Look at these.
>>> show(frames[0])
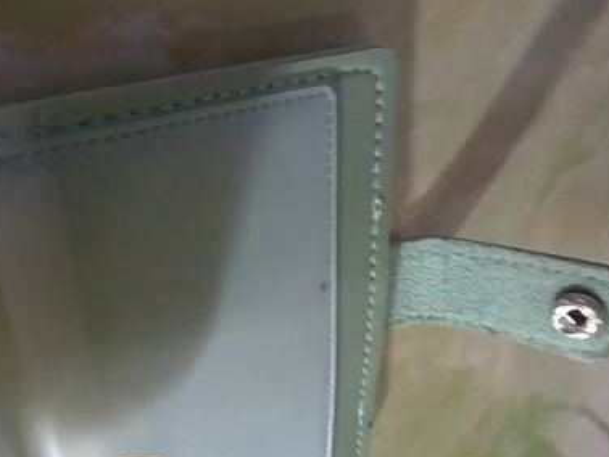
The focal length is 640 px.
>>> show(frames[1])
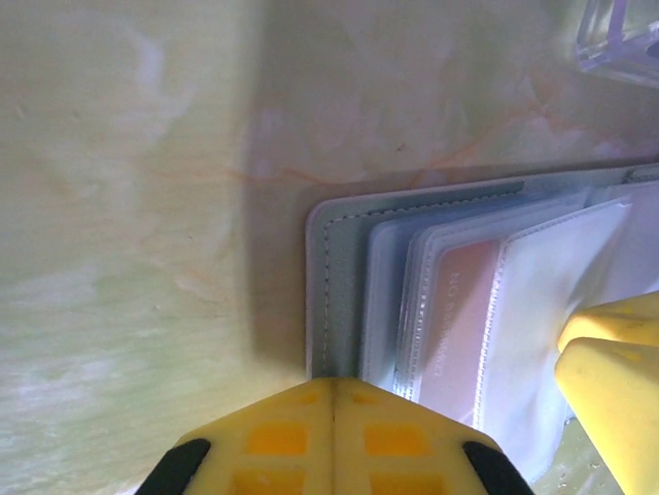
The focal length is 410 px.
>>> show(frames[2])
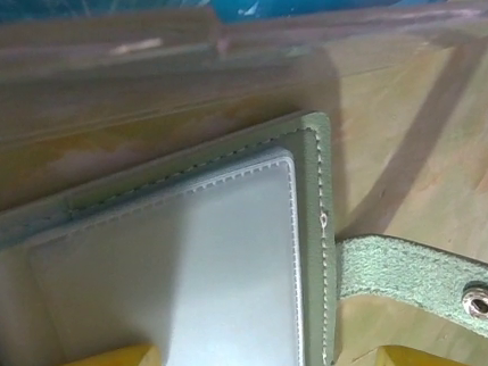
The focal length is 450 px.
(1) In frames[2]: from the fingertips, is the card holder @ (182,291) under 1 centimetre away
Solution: No.
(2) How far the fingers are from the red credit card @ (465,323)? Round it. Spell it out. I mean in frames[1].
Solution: Three centimetres.
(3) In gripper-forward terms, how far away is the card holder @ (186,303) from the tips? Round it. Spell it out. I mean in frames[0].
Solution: One centimetre.
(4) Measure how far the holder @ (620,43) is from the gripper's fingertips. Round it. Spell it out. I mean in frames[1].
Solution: Eleven centimetres.
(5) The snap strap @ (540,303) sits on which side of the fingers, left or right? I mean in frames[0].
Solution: Right.
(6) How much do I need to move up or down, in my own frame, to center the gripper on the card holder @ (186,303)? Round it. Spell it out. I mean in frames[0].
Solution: Up by two centimetres.
